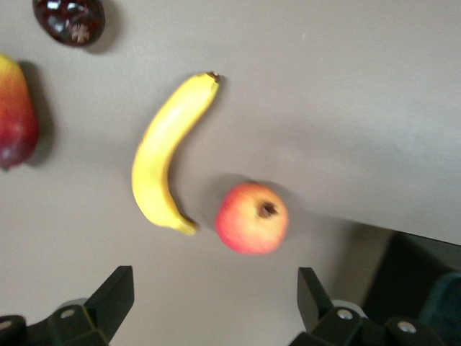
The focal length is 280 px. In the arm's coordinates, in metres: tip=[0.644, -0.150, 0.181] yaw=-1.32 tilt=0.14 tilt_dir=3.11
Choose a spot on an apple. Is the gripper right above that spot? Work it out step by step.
Apple: pixel (252, 216)
Where the gripper would land: (227, 209)
Gap right in the image: about 0.026 m
Gap up in the image: about -0.004 m
Image right, in the arm's axes = (cos(yaw), sin(yaw)) = (cos(-1.32), sin(-1.32)) = (0.248, -0.969)
Image up, in the arm's axes = (-sin(yaw), cos(yaw)) = (0.969, 0.248)
Move = gap right * image right + gap up * image up = 0.026 * (0.248, -0.969) + (-0.004) * (0.969, 0.248) = (0.003, -0.026) m
New position = tip + move = (0.644, -0.150) + (0.003, -0.026) = (0.647, -0.176) m
Length of the move = sqrt(0.003^2 + (-0.026)^2) = 0.026 m
Lined up (within 0.02 m)? 0.026 >= 0.02, so no
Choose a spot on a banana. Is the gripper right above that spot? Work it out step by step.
Banana: pixel (184, 107)
Where the gripper would land: (227, 209)
Gap right in the image: about -0.043 m
Gap up in the image: about 0.102 m
Image right, in the arm's axes = (cos(yaw), sin(yaw)) = (cos(-1.32), sin(-1.32)) = (0.248, -0.969)
Image up, in the arm's axes = (-sin(yaw), cos(yaw)) = (0.969, 0.248)
Move = gap right * image right + gap up * image up = -0.043 * (0.248, -0.969) + 0.102 * (0.969, 0.248) = (0.088, 0.067) m
New position = tip + move = (0.644, -0.150) + (0.088, 0.067) = (0.732, -0.083) m
Length of the move = sqrt(0.088^2 + 0.067^2) = 0.111 m
Lined up (within 0.02 m)? 0.111 >= 0.02, so no
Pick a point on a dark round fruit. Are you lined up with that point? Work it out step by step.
Dark round fruit: pixel (74, 21)
Where the gripper would land: (227, 209)
Gap right in the image: about -0.141 m
Gap up in the image: about 0.183 m
Image right, in the arm's axes = (cos(yaw), sin(yaw)) = (cos(-1.32), sin(-1.32)) = (0.248, -0.969)
Image up, in the arm's axes = (-sin(yaw), cos(yaw)) = (0.969, 0.248)
Move = gap right * image right + gap up * image up = -0.141 * (0.248, -0.969) + 0.183 * (0.969, 0.248) = (0.142, 0.182) m
New position = tip + move = (0.644, -0.150) + (0.142, 0.182) = (0.786, 0.032) m
Length of the move = sqrt(0.142^2 + 0.182^2) = 0.231 m
Lined up (within 0.02 m)? 0.231 >= 0.02, so no
